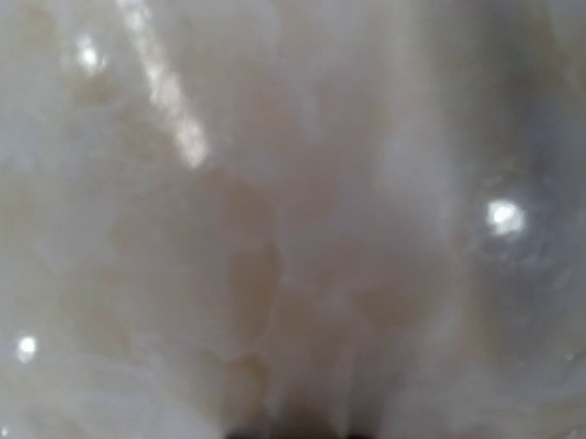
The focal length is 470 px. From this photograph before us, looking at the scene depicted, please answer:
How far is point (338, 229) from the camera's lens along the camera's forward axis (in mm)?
69

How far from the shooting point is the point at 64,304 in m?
0.080

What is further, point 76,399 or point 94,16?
point 76,399

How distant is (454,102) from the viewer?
0.059m

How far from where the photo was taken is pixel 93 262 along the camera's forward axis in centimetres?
7.5

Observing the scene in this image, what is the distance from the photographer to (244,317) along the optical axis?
0.078 metres

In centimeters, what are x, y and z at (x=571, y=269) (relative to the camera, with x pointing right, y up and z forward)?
(4.6, -0.8, 6.9)

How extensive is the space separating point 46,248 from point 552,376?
9.5 cm

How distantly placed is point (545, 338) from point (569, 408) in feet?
0.073

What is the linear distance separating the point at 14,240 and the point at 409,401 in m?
0.078

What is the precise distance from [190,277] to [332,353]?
2.8 centimetres

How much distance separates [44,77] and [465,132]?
0.061 m

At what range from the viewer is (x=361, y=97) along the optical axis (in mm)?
60

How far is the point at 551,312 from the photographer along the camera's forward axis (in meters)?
0.073

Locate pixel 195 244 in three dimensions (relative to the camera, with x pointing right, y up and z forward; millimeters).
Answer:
(-14, -4, 72)

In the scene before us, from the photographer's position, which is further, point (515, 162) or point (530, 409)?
point (530, 409)

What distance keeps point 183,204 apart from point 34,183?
2.5 centimetres

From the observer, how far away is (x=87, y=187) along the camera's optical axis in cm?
6.9

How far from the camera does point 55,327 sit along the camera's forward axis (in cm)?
8.3

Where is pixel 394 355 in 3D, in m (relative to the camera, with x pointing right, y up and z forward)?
(0.018, -0.024, 0.079)
